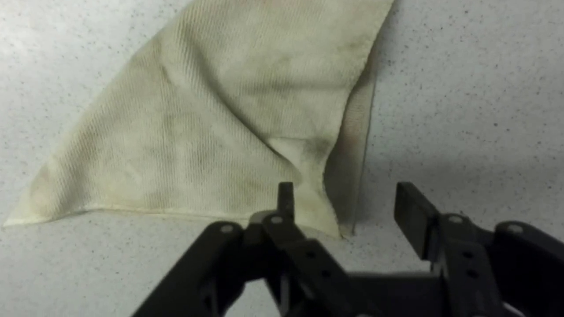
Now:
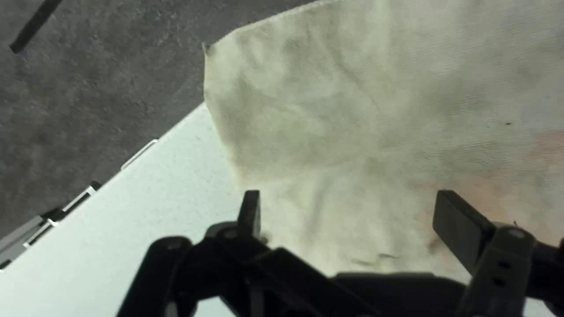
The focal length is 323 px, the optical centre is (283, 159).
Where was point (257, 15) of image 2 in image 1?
out of view
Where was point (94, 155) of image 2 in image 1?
out of view
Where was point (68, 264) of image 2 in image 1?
out of view
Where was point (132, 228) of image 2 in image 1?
out of view
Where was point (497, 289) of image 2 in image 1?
on the gripper
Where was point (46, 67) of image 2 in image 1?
out of view
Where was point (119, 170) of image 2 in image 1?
out of view
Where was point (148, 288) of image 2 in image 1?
on the gripper
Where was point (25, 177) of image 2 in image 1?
out of view
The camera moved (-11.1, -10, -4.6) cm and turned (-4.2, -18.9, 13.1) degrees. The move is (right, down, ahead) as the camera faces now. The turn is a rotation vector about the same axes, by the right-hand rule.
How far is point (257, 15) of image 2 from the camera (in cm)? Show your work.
In image 1: out of view, so can't triangulate
Depth by eye ≈ 115.4 cm
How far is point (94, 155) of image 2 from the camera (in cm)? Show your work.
In image 1: out of view, so can't triangulate
Depth by eye ≈ 167.5 cm
